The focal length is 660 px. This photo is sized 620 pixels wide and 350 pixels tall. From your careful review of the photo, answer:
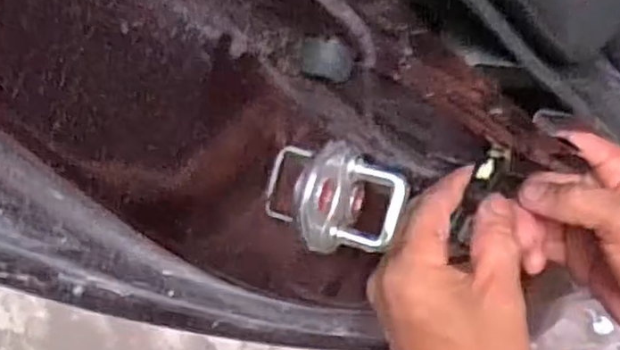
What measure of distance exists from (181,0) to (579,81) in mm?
202

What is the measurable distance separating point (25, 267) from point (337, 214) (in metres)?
0.134

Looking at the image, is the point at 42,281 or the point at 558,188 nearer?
the point at 42,281

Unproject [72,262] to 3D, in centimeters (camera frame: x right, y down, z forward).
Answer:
(-7.7, 2.9, 21.7)

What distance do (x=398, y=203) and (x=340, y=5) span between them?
0.115m

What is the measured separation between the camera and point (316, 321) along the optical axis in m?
0.364

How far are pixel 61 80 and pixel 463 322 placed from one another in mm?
222

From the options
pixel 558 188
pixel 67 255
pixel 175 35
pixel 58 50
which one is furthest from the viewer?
pixel 558 188

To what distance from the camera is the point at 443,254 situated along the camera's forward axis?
32.6 centimetres

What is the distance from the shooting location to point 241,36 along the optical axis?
210 mm

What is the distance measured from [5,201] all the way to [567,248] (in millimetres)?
318

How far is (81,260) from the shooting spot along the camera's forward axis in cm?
21.8

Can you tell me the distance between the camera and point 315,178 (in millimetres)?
276

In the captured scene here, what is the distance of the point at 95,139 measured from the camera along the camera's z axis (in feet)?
0.569

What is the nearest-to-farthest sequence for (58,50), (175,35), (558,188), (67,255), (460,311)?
(58,50), (175,35), (67,255), (460,311), (558,188)

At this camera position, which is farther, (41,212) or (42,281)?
(42,281)

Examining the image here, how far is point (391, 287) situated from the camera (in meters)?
0.319

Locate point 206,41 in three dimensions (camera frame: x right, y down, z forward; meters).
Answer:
(-0.030, -0.039, 0.197)

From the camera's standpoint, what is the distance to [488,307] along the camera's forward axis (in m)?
0.318

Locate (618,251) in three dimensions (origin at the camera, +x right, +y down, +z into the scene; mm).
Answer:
(156, 38, 327)

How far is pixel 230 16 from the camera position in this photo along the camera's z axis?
20.1cm

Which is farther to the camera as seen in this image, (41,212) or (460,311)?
(460,311)
